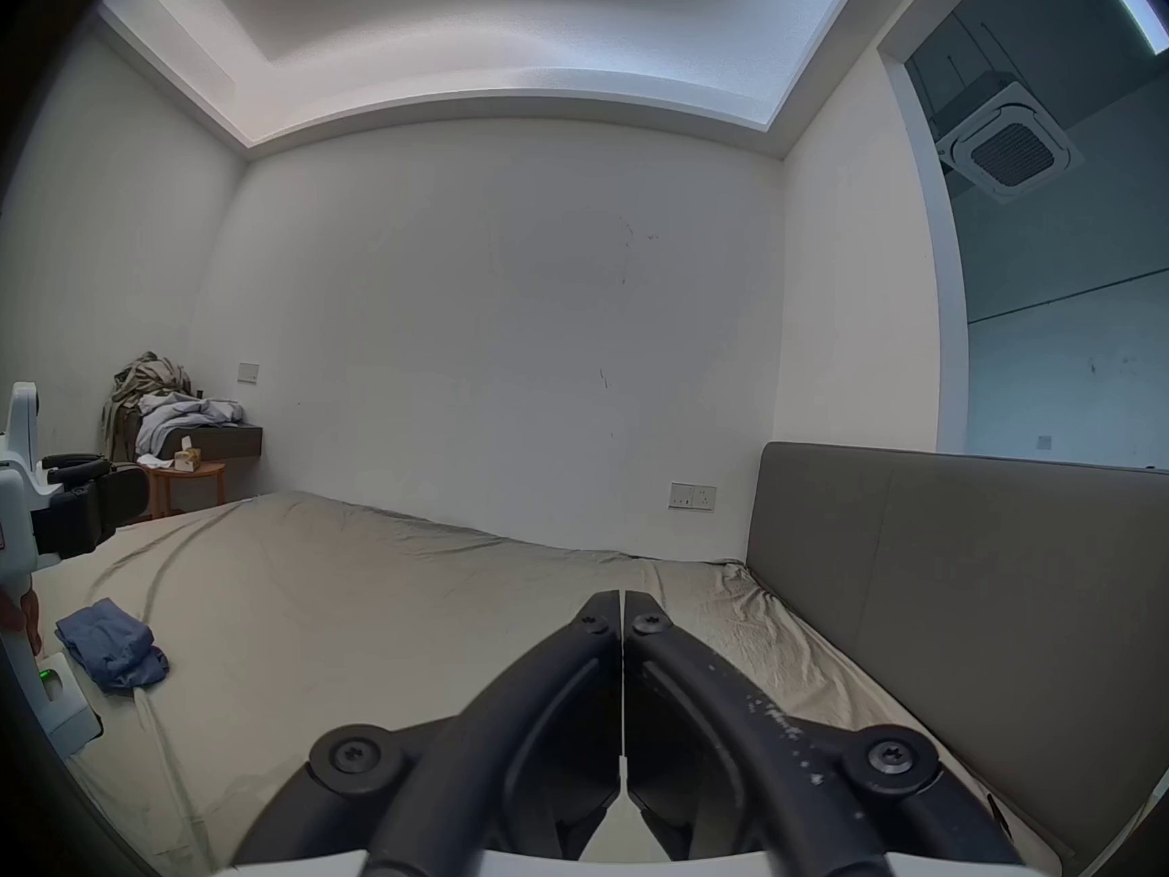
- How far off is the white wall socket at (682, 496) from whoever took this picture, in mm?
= 1426
